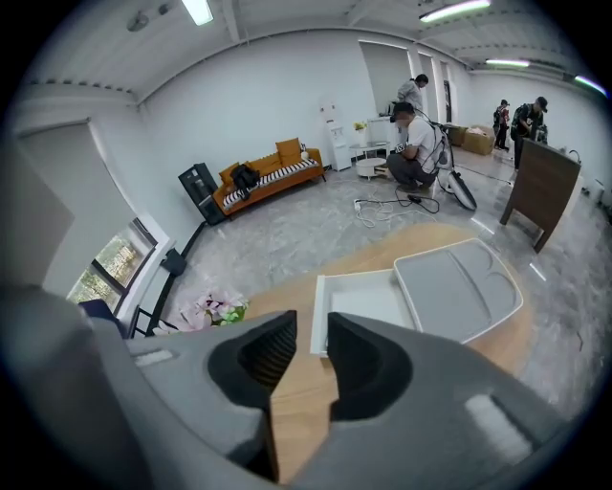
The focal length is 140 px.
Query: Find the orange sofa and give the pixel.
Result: [273, 172]
